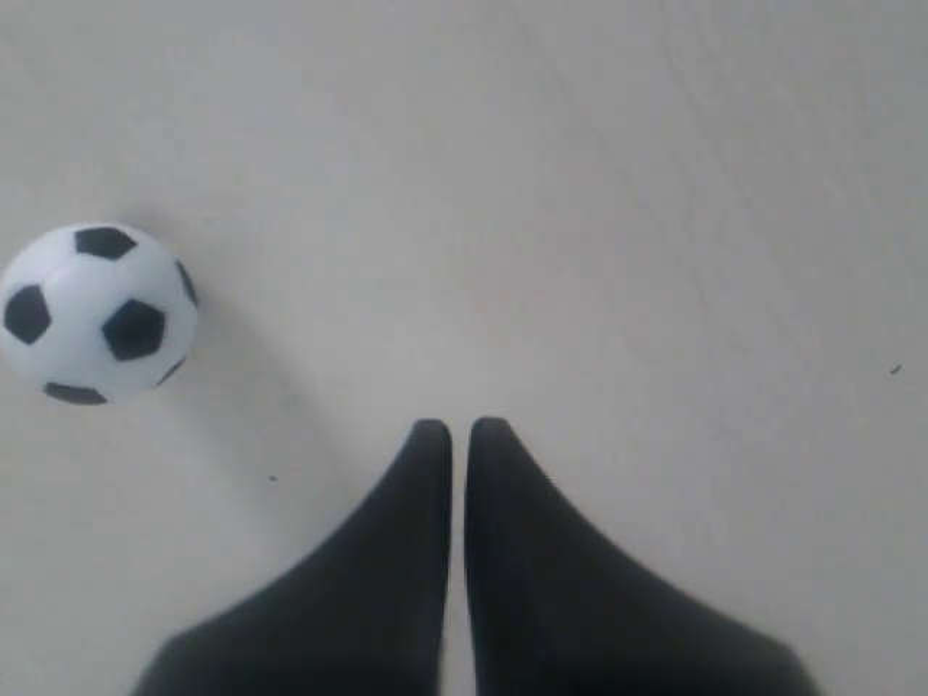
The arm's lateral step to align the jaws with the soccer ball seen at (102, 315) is 6.4 cm left.
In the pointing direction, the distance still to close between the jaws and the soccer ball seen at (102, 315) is 1.6 cm.
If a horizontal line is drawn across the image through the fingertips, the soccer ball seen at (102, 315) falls above it.
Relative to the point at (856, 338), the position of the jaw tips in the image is lower.
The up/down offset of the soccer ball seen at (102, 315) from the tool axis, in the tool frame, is 2.8 cm up.
